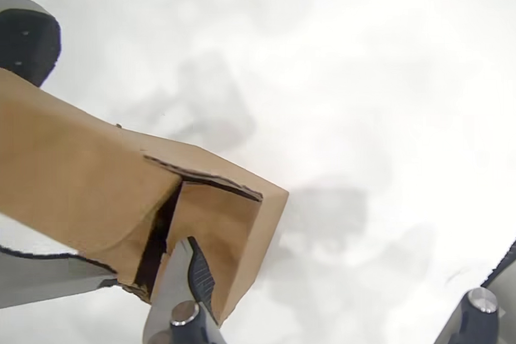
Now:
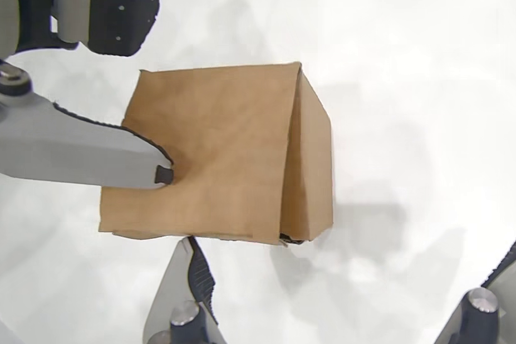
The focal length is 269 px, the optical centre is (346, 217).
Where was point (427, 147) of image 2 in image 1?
[373, 140]
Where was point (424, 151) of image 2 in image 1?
[371, 144]
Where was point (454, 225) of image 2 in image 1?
[404, 213]
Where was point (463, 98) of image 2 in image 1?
[403, 91]
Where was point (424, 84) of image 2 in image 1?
[365, 79]
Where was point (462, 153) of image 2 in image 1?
[406, 144]
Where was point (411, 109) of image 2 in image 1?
[354, 104]
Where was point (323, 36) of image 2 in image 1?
[260, 35]
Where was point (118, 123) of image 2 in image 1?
hidden
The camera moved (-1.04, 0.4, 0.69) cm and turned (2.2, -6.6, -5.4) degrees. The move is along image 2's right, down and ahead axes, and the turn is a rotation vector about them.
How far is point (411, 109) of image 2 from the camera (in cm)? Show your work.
Same point in image 1: (354, 104)
Lens distortion: small
With the camera's turn undone = (354, 104) rotated by (-2.2, 6.6, 5.4) degrees = (395, 117)
Disparity in x = 395 - 411 = -16 px
Pixels from centre = 395 - 346 = 49 px
Depth = (focal length * move right - pixels from centre * move ahead) / disparity = (269 * (-1.04) - 49 * 0.69) / (-16) = (-279.76 - 33.81) / (-16) = -313.57 / (-16) = 19.6 cm
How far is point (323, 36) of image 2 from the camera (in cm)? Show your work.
Same point in image 1: (260, 35)
Lens distortion: too large to triangulate
Depth: about 18.8 cm
